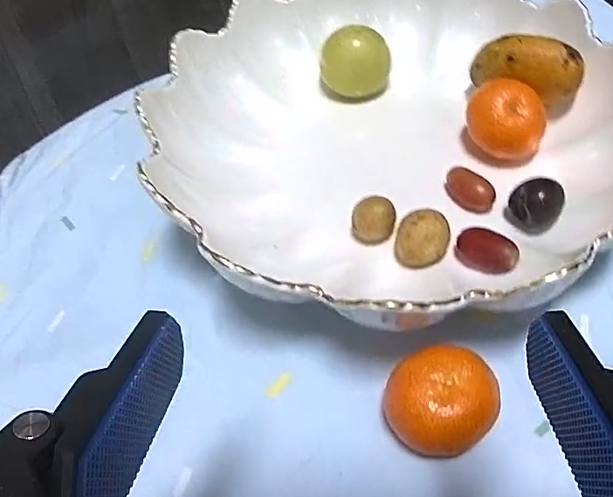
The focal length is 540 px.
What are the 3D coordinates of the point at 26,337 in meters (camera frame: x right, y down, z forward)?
(-0.149, 0.051, 0.256)

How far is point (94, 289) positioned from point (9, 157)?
210 millimetres

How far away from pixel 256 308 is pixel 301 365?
39mm

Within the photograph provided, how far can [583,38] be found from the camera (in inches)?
11.10

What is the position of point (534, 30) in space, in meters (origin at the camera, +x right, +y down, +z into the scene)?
(0.150, -0.141, 0.309)

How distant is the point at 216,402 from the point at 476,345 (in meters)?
0.12

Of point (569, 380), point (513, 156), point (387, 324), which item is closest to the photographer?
point (569, 380)

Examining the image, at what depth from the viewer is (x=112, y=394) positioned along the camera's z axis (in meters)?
0.09

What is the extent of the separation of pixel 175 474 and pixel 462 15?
0.33 meters

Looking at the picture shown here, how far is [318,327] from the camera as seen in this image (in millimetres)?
249

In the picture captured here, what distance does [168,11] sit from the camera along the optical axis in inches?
17.98

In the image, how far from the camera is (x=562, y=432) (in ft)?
0.31

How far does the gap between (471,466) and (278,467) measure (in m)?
0.08

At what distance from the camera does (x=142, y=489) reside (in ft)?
0.67

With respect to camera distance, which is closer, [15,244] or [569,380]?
[569,380]

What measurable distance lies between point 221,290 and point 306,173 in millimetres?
86

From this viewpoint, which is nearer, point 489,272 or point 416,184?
point 489,272

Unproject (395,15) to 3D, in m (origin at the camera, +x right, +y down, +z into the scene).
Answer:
(0.061, -0.163, 0.348)

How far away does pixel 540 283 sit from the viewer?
17.2cm

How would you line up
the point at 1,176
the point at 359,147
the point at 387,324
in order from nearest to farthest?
the point at 387,324 → the point at 359,147 → the point at 1,176

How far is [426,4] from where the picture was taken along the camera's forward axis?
13.45 inches

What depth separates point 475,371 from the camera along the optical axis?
19.2 centimetres
